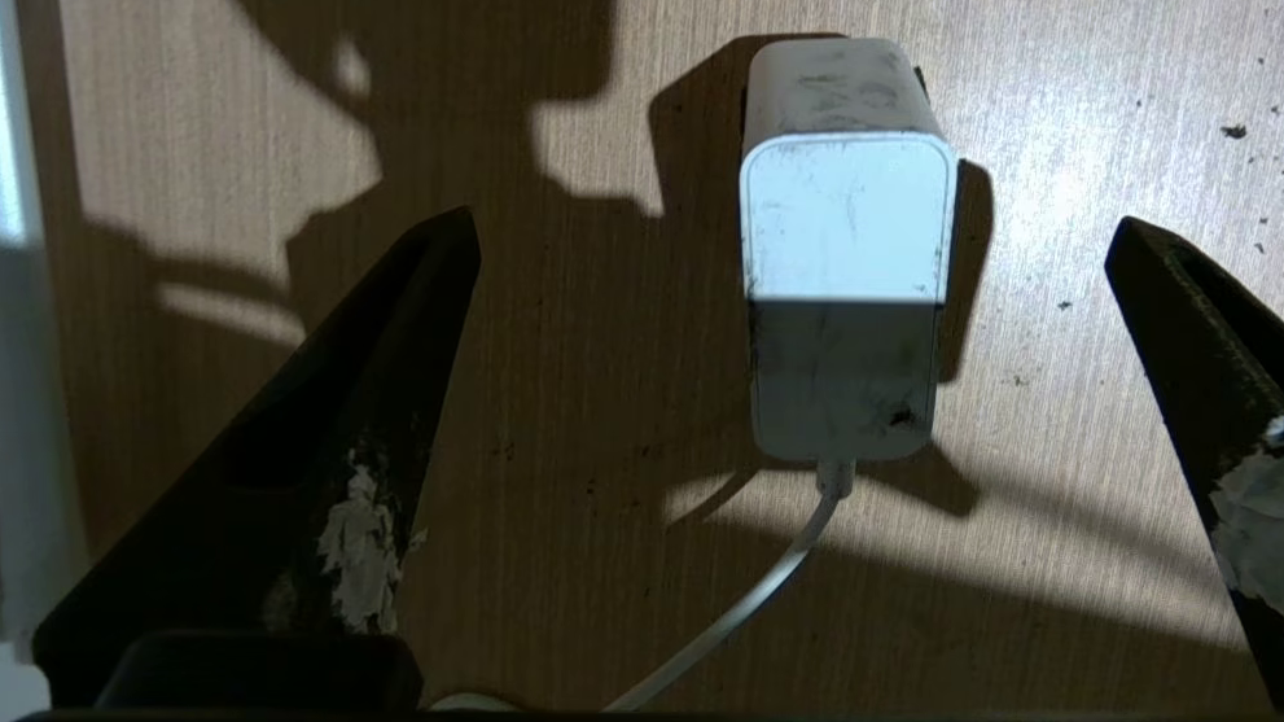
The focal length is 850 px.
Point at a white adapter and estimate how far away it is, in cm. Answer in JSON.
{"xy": [853, 163], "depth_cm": 10.7}
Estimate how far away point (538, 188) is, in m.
0.165
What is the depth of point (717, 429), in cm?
17.5
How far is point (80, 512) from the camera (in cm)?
18.8
